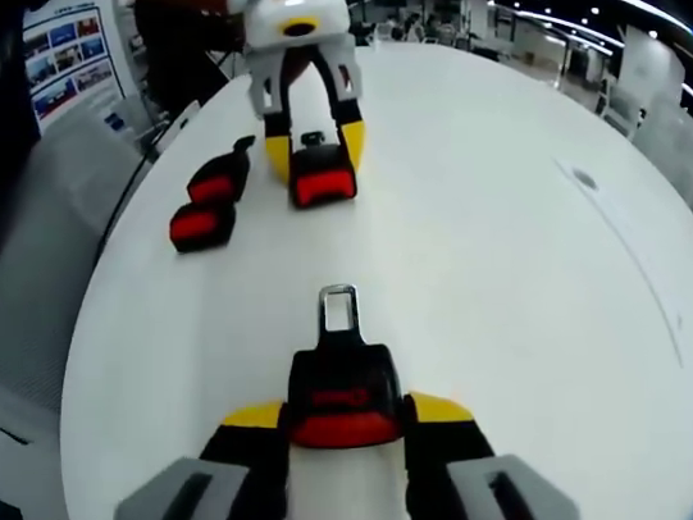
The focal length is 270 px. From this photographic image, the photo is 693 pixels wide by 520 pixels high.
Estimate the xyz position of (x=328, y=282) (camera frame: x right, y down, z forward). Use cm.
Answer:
(-1.1, 1.4, 17.2)

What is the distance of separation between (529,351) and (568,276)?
8.1cm

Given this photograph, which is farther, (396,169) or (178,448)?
(396,169)

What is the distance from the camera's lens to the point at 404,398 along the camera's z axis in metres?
0.106

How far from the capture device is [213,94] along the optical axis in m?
0.855

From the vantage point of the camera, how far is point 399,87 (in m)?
0.447

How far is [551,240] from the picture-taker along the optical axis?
0.181 meters

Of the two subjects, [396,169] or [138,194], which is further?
[138,194]

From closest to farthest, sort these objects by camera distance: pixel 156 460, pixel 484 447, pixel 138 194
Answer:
pixel 484 447 → pixel 156 460 → pixel 138 194

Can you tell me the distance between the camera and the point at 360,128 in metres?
0.215

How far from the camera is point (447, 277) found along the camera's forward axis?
16.7 centimetres

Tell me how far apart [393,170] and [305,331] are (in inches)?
6.79

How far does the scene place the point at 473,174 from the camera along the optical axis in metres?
0.239

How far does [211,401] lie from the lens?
125 millimetres

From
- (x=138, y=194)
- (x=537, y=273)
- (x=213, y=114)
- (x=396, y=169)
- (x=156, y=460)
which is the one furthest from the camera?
(x=213, y=114)

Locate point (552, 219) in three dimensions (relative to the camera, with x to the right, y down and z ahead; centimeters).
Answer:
(19.1, -4.1, 19.6)

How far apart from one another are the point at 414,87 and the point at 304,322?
19.89 inches

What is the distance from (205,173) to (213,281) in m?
0.111

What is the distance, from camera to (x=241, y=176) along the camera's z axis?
0.239m

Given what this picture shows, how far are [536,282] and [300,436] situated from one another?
0.177 metres

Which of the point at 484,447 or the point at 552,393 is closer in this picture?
the point at 484,447

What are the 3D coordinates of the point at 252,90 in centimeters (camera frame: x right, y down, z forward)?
(-7.7, -14.6, 18.7)

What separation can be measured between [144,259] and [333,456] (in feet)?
0.767
